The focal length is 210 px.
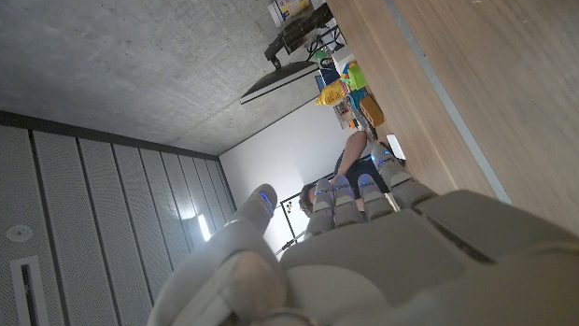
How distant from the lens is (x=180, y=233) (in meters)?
1.67

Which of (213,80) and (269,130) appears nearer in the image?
(213,80)

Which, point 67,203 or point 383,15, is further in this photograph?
point 67,203

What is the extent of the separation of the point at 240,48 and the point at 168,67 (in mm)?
441

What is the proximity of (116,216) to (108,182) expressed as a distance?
8.14 inches

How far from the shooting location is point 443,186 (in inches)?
14.57

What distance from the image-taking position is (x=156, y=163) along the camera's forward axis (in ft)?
5.62

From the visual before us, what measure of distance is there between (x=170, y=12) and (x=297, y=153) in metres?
1.54

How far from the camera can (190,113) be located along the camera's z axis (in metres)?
1.64

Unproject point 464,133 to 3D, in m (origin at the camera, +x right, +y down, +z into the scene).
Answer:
(0.212, -0.033, 0.251)

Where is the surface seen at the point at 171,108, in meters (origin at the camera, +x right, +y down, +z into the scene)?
(-0.855, -0.357, 1.519)

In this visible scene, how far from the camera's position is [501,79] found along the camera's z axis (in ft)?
0.58

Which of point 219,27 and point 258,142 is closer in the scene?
point 219,27

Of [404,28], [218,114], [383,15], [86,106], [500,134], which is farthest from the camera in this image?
[218,114]

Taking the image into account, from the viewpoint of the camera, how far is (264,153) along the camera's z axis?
7.862ft

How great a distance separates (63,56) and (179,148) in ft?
3.58

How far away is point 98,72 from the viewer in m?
1.09

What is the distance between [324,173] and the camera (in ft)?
7.15

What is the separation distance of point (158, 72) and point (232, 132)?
0.97m

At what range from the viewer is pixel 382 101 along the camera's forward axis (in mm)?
494

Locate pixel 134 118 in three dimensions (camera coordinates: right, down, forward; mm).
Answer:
(-1065, -280, 1436)

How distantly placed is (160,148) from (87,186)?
63.4 centimetres

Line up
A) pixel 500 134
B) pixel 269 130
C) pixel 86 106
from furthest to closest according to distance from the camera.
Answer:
pixel 269 130 → pixel 86 106 → pixel 500 134
